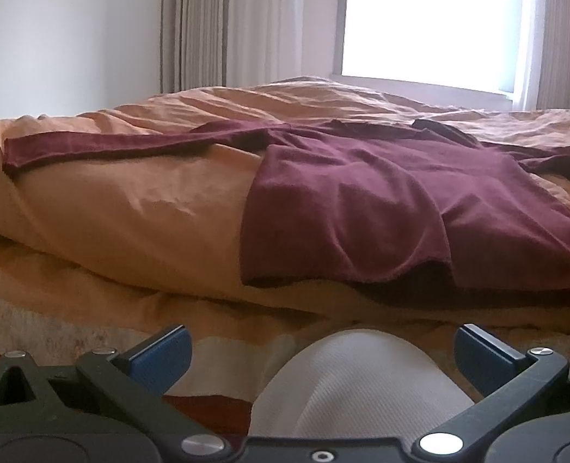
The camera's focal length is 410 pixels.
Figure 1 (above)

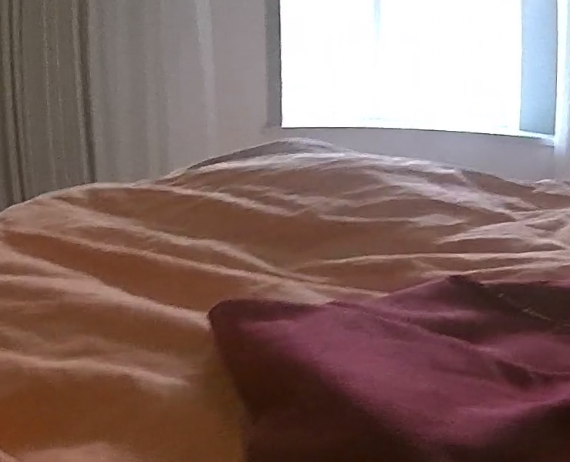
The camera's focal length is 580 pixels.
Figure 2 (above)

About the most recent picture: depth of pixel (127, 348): 28 cm
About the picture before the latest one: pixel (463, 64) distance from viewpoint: 307 cm
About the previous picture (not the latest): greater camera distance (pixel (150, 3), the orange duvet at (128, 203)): pixel (150, 3)
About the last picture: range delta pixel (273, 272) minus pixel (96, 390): 20 cm
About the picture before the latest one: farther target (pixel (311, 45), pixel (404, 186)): pixel (311, 45)
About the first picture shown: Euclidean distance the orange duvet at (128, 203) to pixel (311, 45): 289 cm
